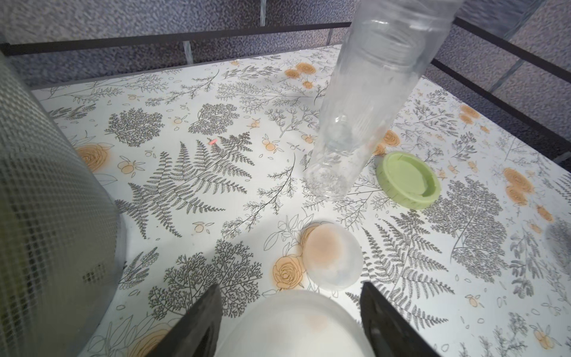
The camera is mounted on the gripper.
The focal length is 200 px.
Is the distance from the camera to the smaller frosted lid @ (x=332, y=256) greater than the distance to the pale green lid @ (x=408, y=179)? (yes/no)

no

Range to the surface at (x=406, y=205)? Roughly is fine.

The surface at (x=406, y=205) sits about 0.25 m away.

Is the surface at (x=52, y=335) more than 0.05 m from where the picture was taken? (yes/no)

yes

